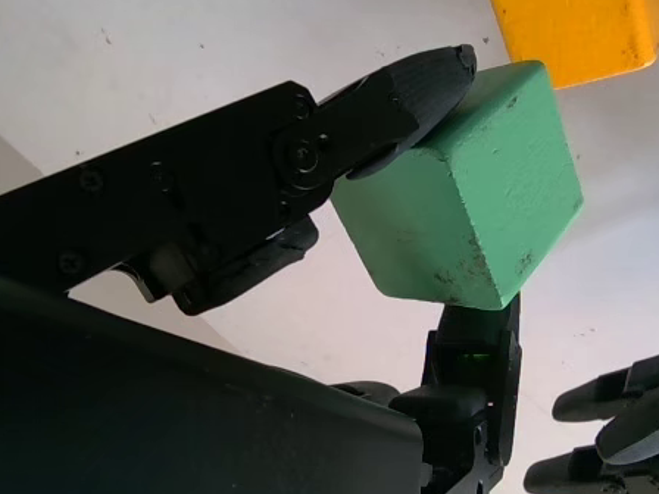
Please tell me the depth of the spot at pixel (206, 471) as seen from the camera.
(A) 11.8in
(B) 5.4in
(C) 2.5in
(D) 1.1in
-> (C)
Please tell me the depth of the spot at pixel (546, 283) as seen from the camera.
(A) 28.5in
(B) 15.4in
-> (B)
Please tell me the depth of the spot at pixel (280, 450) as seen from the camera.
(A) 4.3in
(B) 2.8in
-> (B)
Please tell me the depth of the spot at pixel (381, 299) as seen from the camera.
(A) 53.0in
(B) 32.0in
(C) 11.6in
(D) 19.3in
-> (D)
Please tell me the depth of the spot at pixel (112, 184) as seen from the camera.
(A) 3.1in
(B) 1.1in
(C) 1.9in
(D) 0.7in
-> (A)
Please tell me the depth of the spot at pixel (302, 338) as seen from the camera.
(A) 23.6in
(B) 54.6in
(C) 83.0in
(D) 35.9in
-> (A)
